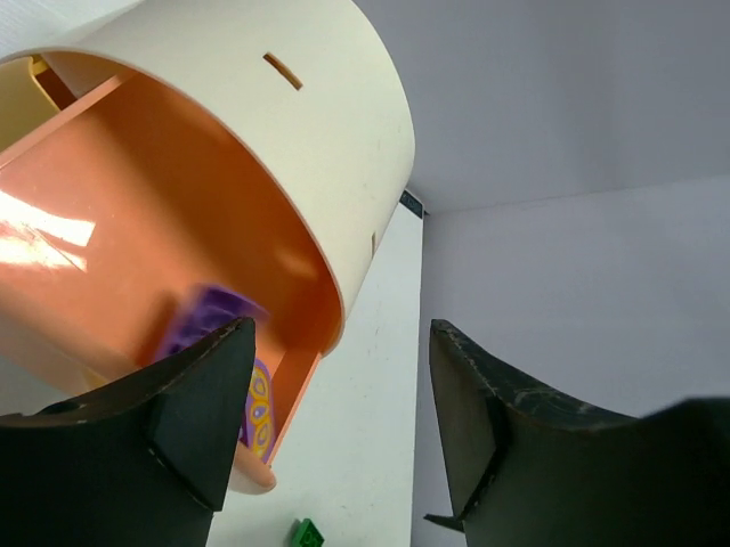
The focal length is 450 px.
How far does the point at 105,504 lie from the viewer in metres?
0.065

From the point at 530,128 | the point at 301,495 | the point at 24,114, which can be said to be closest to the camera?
the point at 24,114

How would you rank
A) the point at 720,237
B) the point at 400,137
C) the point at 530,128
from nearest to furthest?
the point at 400,137 < the point at 530,128 < the point at 720,237

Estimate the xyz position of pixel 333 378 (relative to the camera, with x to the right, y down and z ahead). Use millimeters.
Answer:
(-33, 146, 646)

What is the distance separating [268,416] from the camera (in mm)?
244

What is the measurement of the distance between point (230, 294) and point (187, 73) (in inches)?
4.68

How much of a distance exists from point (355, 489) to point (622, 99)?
662 mm

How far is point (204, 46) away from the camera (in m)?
0.194

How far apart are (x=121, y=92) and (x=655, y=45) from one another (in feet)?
1.809

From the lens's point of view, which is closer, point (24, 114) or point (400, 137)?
point (24, 114)

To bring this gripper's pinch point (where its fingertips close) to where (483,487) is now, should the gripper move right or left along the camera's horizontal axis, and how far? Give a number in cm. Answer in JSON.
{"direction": "right", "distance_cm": 3.0}

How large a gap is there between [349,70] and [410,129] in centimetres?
7.9

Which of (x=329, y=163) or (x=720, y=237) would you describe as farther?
(x=720, y=237)

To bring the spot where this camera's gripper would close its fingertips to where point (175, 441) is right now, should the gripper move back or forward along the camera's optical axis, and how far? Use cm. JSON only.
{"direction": "back", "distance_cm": 6.2}

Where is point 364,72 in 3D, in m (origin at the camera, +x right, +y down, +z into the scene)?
(0.005, -0.124, 0.268)

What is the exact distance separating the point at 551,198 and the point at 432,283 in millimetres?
290

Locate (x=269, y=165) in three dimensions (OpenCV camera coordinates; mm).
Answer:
(-37, -48, 191)

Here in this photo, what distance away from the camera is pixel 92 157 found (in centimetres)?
19.8

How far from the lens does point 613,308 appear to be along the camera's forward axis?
0.783 metres

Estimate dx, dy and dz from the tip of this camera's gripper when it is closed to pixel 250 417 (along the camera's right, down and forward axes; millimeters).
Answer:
(-49, 55, 80)

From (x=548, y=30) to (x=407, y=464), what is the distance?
710 mm

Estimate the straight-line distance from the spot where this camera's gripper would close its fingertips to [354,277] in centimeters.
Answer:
10.5

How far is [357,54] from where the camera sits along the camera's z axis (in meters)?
0.266

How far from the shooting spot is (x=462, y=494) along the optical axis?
10.1cm

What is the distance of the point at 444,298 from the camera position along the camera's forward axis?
0.948 m

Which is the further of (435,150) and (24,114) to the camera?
(435,150)

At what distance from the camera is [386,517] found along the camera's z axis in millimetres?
745
